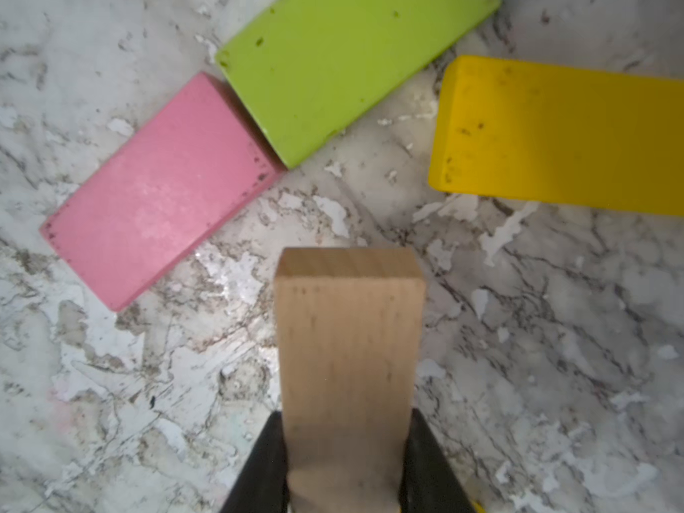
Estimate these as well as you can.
- Which lies at the greater depth: the spot at pixel x=253, y=393 or the spot at pixel x=310, y=48?
- The spot at pixel x=253, y=393 is the more distant one.
- Okay, how far behind the spot at pixel x=300, y=42 does the spot at pixel x=249, y=398 sit? Give it in cm.
- by 4.4 centimetres
- Tell me the distance between the camera and the spot at pixel x=516, y=47. Give it in cm.
- It's roughly 8.9 centimetres from the lens.
- distance the spot at pixel x=310, y=48 and the spot at pixel x=253, y=393
Give it in cm.
- Straight line: 10.1 centimetres.
- Please tell me the depth of the spot at pixel x=528, y=194 as seen from the camera. Give it in cm.
- The camera is 8.5 centimetres from the spot at pixel x=528, y=194.
- Estimate depth: the spot at pixel x=415, y=95. Give it in cm.
- 9.2 centimetres.
